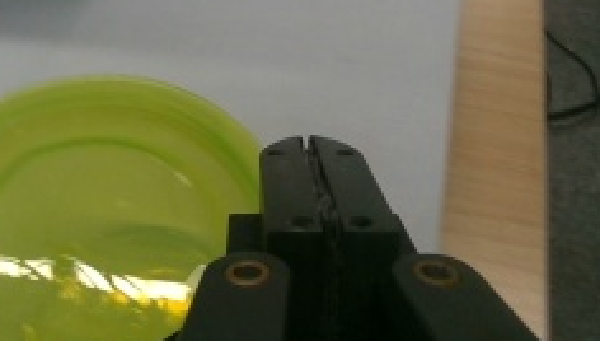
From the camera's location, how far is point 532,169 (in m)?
0.225

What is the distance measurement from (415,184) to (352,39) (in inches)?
2.94

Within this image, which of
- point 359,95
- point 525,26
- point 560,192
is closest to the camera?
point 359,95

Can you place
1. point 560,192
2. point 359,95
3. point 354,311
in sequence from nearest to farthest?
point 354,311
point 359,95
point 560,192

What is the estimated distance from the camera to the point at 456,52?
0.244 meters

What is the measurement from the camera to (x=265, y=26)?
0.247 metres

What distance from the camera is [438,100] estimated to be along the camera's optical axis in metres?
0.225

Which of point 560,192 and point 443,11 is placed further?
point 560,192

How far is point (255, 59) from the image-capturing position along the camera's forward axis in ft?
0.778

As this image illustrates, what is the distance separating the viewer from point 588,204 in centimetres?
92.4

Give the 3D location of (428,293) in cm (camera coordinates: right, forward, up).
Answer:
(1.5, 6.9, -1.5)

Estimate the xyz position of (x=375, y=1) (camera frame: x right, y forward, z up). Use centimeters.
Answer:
(3.4, 25.4, 7.8)

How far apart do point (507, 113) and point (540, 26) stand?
0.056m

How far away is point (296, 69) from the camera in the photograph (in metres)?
0.234

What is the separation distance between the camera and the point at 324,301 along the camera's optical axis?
0.081 metres

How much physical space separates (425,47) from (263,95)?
0.074 m

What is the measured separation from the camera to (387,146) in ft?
0.701

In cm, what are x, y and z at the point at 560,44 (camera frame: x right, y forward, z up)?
(50.2, 110.0, 24.5)

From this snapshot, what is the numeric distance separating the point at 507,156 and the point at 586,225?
77.5 centimetres

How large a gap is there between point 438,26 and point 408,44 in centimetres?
1.8

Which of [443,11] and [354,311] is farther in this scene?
[443,11]

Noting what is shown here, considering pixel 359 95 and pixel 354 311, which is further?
pixel 359 95
